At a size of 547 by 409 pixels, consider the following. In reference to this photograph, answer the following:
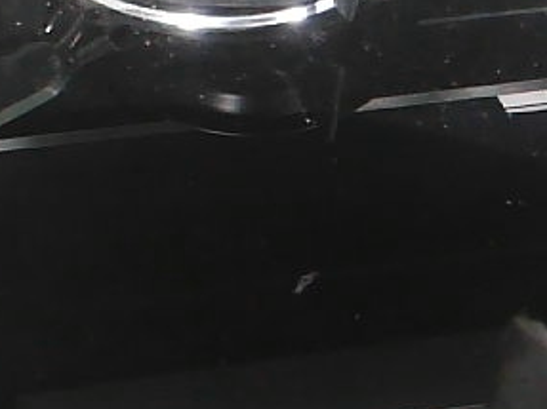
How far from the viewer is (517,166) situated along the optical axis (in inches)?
12.43

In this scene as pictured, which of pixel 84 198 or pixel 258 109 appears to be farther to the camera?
pixel 258 109

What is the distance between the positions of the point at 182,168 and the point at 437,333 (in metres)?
0.098

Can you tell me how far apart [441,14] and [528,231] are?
98mm

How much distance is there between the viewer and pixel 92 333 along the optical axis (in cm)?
27.4

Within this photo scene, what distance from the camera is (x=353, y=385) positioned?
0.270 m

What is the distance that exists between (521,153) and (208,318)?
4.81 inches

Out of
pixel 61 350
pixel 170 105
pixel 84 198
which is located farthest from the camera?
pixel 170 105

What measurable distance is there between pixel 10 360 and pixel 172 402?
0.049 meters

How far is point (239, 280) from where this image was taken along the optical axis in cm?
28.6

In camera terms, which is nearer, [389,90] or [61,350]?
[61,350]

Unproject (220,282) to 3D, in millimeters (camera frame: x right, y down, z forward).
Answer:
(-16, 24, 286)

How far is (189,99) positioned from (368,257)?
86mm

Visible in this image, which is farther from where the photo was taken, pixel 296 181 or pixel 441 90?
pixel 441 90

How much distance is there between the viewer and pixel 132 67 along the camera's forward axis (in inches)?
13.08

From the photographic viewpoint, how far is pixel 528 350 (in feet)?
0.350

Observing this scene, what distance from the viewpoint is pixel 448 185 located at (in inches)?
12.22

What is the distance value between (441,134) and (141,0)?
0.118 metres

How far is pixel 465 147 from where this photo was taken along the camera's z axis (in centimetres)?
31.9

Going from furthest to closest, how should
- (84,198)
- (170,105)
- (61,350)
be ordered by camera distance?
1. (170,105)
2. (84,198)
3. (61,350)

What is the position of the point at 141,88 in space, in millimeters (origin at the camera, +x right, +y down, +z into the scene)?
(-46, -41, 327)

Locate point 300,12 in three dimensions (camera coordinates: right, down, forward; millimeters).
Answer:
(10, -71, 344)

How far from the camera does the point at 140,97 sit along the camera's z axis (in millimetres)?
325
